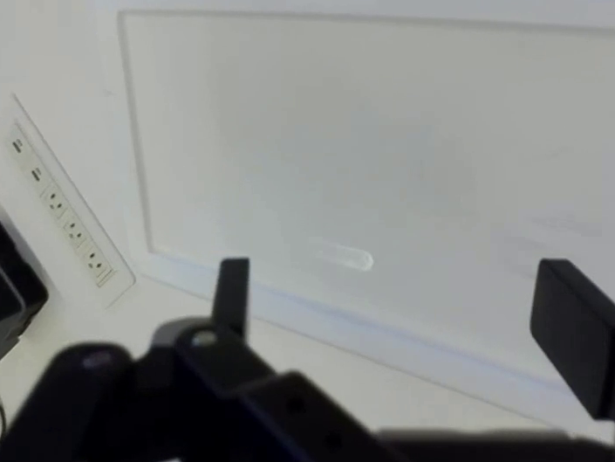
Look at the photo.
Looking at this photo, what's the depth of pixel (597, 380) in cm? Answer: 13.8 centimetres
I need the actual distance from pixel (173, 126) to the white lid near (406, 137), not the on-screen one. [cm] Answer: 15.4 centimetres
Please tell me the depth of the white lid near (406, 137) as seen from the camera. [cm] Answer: 30.4 centimetres
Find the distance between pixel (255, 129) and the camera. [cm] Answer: 35.1 centimetres
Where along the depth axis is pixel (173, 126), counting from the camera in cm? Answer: 38.6 centimetres
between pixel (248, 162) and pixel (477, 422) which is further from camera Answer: Pixel (477, 422)
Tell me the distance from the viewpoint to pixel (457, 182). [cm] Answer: 29.9 centimetres
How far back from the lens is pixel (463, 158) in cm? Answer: 29.2 centimetres
